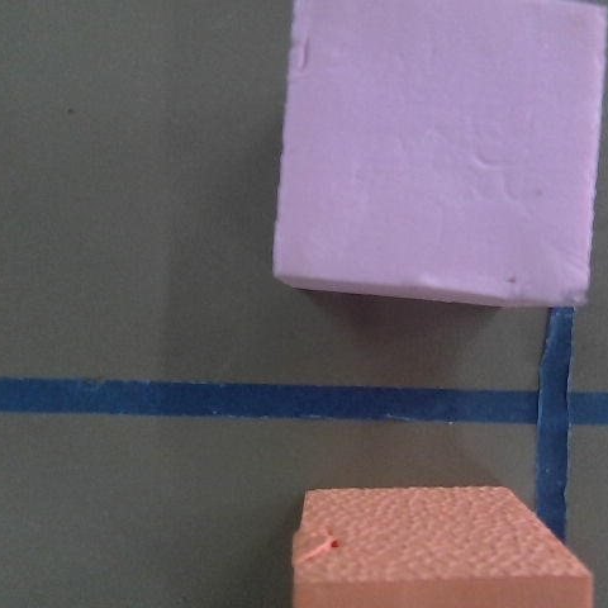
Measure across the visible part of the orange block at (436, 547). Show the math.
Physical span ≈ 6.0 cm
Edges: (293, 547), (566, 547)
Span in pixels = 566 - 293 = 273 px
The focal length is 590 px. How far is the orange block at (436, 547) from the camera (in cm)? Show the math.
Distance from the camera = focal length · physical span / span in pixels = 590 · 6.0 / 273 = 13.0 cm
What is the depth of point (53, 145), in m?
0.165
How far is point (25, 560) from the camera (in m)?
0.163
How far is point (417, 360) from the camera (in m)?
0.172
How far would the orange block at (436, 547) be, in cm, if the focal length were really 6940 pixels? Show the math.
Distance from the camera = focal length · physical span / span in pixels = 6940 · 6.0 / 273 = 152.5 cm
